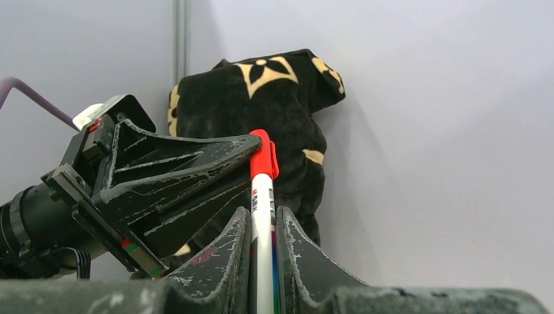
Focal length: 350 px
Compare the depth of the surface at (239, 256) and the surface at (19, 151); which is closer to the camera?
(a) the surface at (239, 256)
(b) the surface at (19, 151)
a

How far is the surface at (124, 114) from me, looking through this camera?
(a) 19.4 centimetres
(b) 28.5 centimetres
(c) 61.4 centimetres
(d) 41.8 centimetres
b

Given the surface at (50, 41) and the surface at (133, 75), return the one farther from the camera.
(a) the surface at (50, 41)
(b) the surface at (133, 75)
b

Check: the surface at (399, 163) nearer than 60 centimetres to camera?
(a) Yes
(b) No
b

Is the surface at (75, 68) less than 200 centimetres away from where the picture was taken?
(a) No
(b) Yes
b

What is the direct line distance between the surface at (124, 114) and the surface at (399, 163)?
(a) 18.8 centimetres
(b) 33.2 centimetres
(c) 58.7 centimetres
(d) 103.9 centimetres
c

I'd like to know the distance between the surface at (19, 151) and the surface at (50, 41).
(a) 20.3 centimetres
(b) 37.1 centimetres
a

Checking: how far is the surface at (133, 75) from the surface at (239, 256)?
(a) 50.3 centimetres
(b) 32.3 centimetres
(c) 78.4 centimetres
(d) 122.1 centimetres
c

